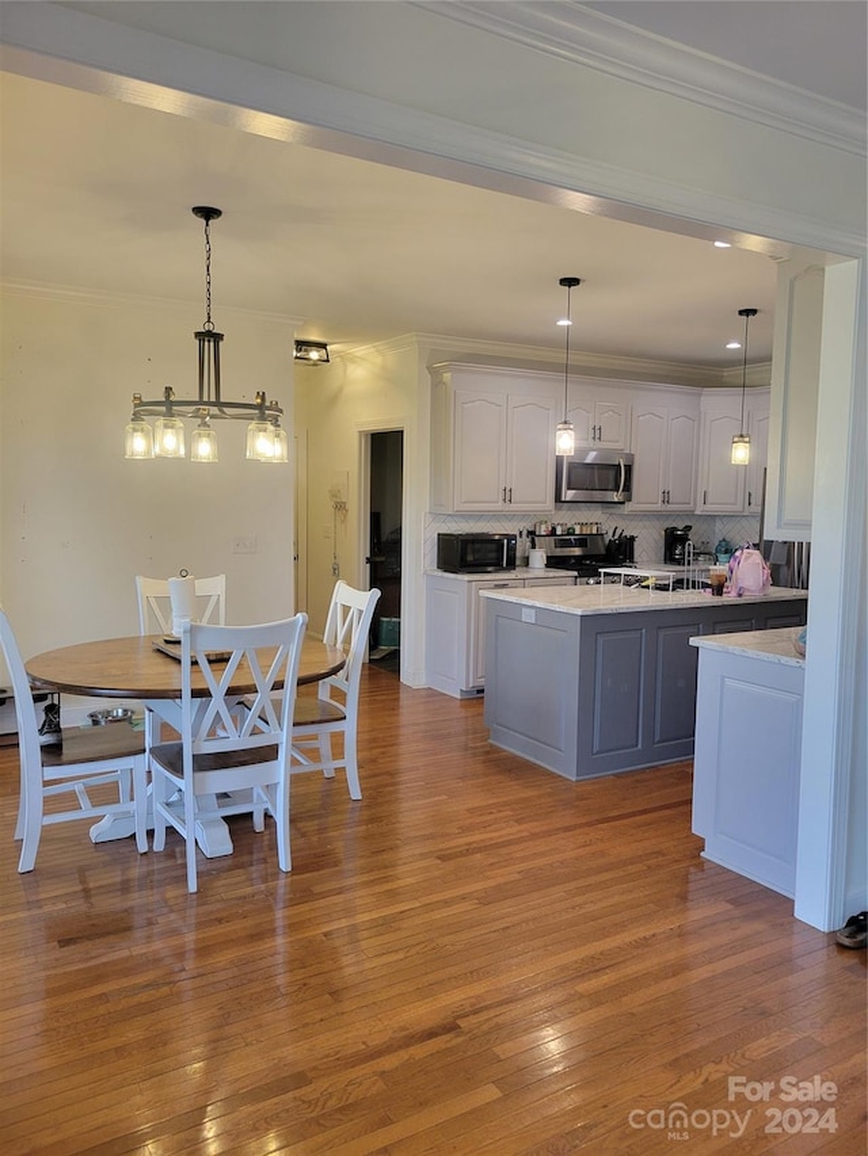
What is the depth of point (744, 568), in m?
4.88
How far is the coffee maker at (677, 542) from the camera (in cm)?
765.2
